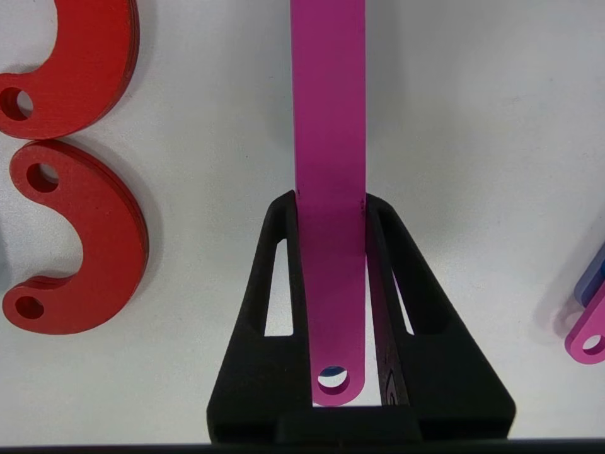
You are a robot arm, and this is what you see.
Operator: I need to know which is nearer the camera, the point at 476,86 or the pink bar @ 328,126. Reply in plain English.
Robot: Weighing the point at 476,86 against the pink bar @ 328,126 for camera distance, the nearer is the pink bar @ 328,126.
Operator: Figure out whether the point at 143,359 or the red curves @ 85,233 is nearer the camera. Reply in plain English.
Robot: Of the red curves @ 85,233 and the point at 143,359, the lower depth value goes to the red curves @ 85,233.
Operator: Let me know the depth of the point at 344,267. Use cm. Reply in plain English.
Robot: The camera sees the point at 344,267 at a depth of 12.4 centimeters.
Operator: The point at 417,96 is how far from the camera? Use cm. Reply in plain English.
Robot: The distance from the camera to the point at 417,96 is 13.1 centimeters.
Operator: Compute the depth of the point at 261,192 in camera coordinates. Use cm. Reply in plain English.
Robot: The point at 261,192 appears at a camera distance of 14.0 centimeters.
Operator: At what distance from the camera does the point at 494,203 appear? Use cm. Reply in plain English.
Robot: Looking through the camera, the point at 494,203 is about 14.6 centimeters away.
Operator: How far into the scene is the point at 386,82, counting from the camera? Use cm. Reply in plain English.
Robot: Looking through the camera, the point at 386,82 is about 12.9 centimeters away.
